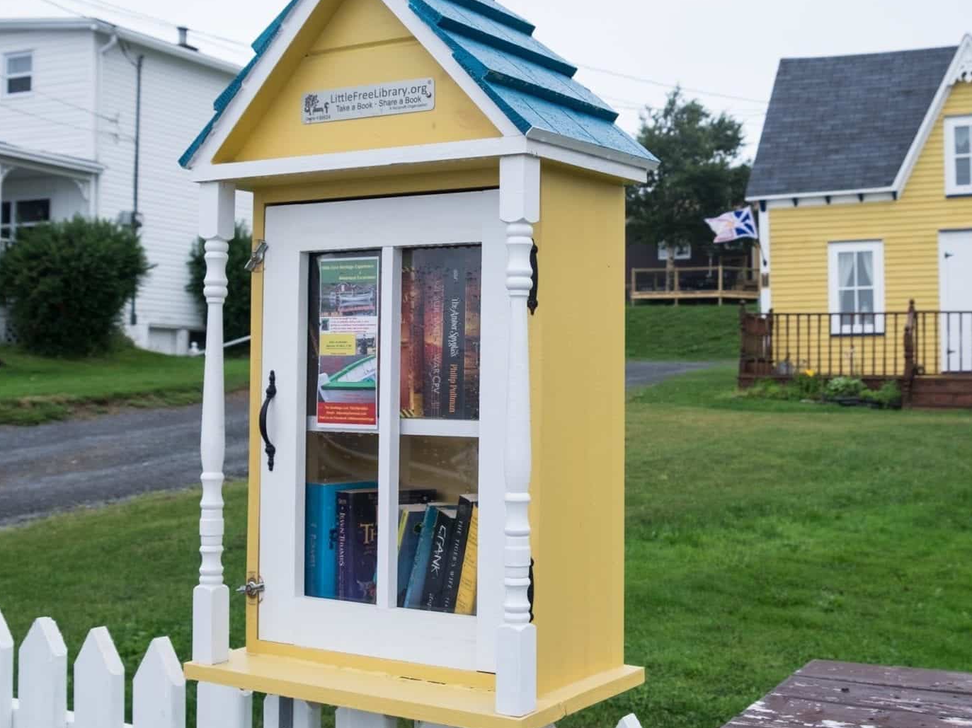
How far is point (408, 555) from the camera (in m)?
2.609
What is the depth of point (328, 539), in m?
2.738
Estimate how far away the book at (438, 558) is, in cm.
256.2
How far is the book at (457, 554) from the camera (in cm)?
254.1
